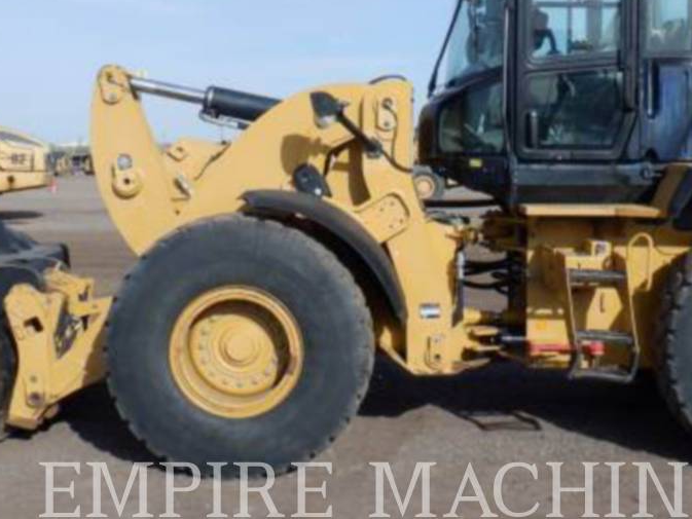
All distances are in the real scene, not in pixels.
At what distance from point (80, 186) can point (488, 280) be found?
34826 mm

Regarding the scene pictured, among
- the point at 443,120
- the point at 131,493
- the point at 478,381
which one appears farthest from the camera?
the point at 478,381

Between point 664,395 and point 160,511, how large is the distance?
2388mm

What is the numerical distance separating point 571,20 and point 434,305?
5.21 feet

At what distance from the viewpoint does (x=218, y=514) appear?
4.84 m

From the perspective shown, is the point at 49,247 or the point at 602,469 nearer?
the point at 602,469

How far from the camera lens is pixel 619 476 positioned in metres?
5.26

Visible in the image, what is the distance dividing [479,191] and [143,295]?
1912 mm

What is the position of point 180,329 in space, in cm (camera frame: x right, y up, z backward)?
(-75, -32, -521)

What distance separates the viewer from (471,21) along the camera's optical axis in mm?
5921

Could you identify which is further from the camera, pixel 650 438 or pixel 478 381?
pixel 478 381

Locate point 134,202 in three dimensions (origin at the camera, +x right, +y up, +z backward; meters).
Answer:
(-1.06, 0.29, -5.70)

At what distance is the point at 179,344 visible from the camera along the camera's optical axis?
5230 millimetres

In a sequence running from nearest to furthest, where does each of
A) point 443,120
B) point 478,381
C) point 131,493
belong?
point 131,493 < point 443,120 < point 478,381

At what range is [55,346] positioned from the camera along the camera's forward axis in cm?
543

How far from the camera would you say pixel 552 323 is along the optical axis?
560cm

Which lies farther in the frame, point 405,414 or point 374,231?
point 405,414

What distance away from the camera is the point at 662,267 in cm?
553

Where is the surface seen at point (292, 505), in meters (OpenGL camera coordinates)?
(-0.23, -1.06, -4.94)

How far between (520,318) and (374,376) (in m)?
1.75

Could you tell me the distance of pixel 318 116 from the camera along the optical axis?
5486 millimetres

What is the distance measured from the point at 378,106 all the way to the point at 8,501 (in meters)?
2.46

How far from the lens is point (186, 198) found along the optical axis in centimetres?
592
